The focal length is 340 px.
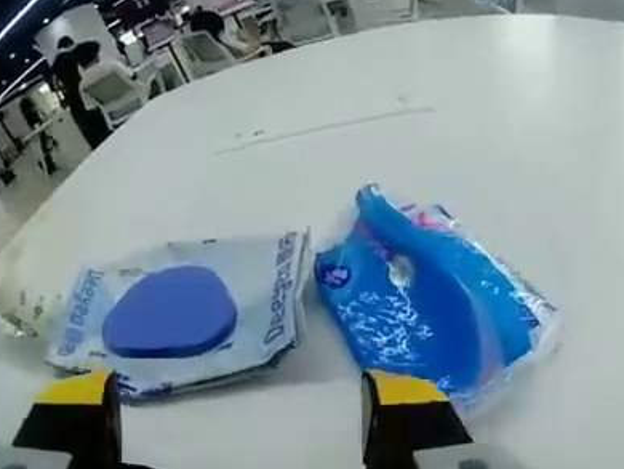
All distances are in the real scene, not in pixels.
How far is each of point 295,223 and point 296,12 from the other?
2.976 meters

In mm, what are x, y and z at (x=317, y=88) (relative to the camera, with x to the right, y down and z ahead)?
(17, -236, 517)

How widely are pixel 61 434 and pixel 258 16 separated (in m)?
3.477

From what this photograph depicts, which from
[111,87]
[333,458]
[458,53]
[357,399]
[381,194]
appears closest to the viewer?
[333,458]

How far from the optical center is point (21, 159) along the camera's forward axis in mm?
3929

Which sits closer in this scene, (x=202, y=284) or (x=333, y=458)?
(x=333, y=458)

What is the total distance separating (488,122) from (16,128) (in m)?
6.197

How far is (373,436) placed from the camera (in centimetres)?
8.0

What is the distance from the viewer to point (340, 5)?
2.407 m

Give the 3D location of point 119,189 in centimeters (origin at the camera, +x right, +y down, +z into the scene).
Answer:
(-29.1, -7.0, 45.1)

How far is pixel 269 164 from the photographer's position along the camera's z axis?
1.202ft

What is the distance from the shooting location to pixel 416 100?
1.286ft

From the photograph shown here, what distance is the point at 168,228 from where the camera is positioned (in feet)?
1.068

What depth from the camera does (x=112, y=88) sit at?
2.302 m

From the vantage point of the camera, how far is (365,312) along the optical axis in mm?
177

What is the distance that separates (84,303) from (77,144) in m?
4.514
